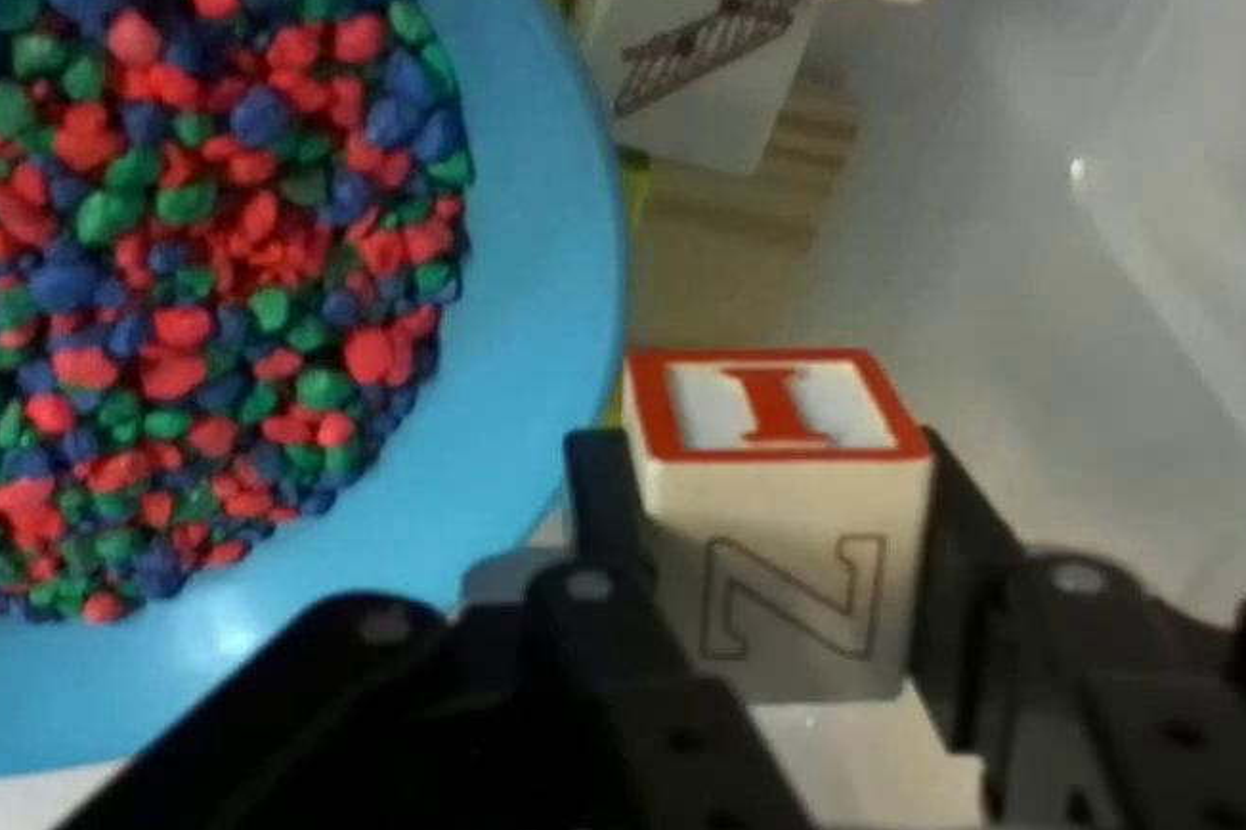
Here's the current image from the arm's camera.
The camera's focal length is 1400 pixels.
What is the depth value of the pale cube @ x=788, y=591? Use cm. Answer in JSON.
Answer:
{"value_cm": 14.8}
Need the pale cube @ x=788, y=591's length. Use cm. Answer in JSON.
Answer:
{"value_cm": 4.1}
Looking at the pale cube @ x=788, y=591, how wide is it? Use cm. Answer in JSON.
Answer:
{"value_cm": 2.9}
